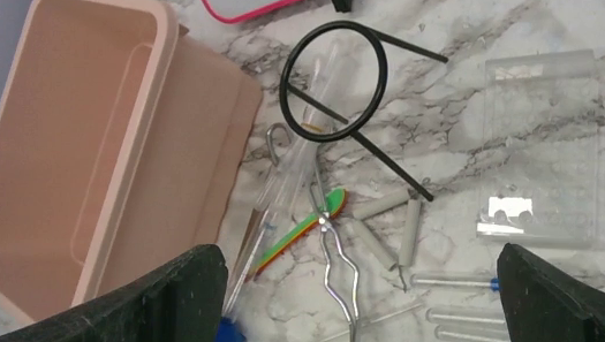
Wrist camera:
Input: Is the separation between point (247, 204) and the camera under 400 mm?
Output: no
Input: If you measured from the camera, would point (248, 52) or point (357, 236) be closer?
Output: point (357, 236)
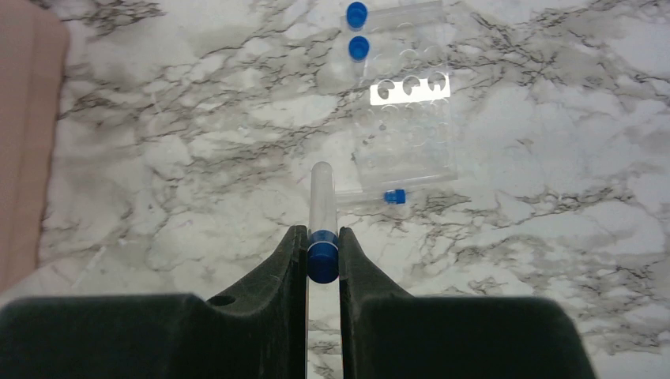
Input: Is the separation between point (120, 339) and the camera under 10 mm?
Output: no
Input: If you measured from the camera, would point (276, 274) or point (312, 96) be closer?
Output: point (276, 274)
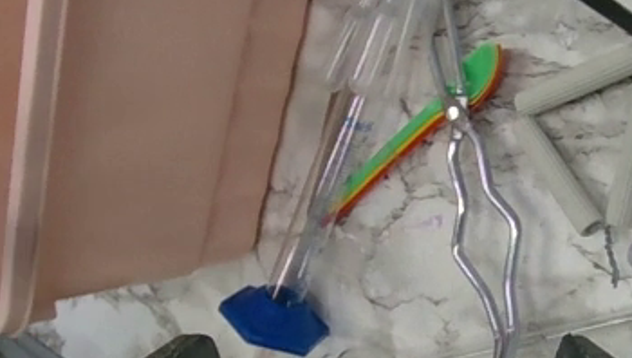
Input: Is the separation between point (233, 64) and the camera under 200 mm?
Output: no
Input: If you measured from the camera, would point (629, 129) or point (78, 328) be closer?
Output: point (629, 129)
